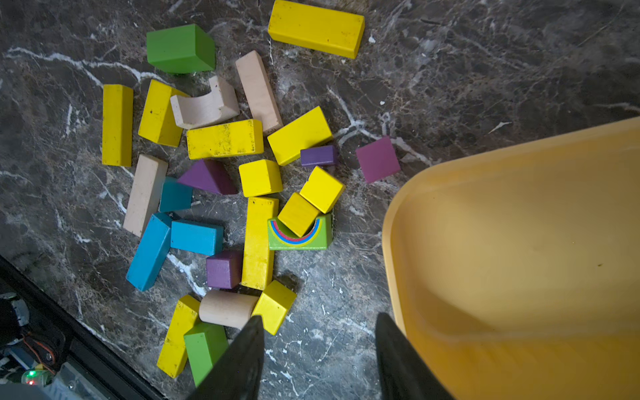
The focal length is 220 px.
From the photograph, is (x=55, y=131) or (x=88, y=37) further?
(x=55, y=131)

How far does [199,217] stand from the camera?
0.877ft

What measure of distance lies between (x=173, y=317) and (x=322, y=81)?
302 millimetres

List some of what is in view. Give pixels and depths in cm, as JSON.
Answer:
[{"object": "pale blocks", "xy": [258, 90], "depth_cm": 22.8}, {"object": "tabletop", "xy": [450, 69], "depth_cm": 20.1}, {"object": "yellow building blocks", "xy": [224, 139], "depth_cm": 22.9}, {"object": "bowl", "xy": [519, 242], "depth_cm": 19.1}]

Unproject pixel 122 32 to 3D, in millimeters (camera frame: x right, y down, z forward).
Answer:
(-245, -192, 279)

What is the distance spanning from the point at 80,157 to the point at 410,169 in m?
0.42

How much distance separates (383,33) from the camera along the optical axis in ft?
0.69

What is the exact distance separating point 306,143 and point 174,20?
21.7cm

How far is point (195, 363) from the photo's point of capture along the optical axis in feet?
0.80

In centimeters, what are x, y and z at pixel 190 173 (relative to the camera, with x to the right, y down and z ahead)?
(-13.3, -2.3, 23.2)

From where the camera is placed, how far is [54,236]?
32.4 centimetres

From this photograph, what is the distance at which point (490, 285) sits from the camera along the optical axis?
198 mm

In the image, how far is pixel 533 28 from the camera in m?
0.19

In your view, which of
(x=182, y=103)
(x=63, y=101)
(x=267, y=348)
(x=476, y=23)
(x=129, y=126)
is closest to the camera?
(x=476, y=23)

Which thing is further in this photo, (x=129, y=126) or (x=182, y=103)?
(x=129, y=126)

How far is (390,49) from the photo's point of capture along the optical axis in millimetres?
211

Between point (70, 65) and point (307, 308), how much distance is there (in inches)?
16.83

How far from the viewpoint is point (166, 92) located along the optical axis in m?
0.23
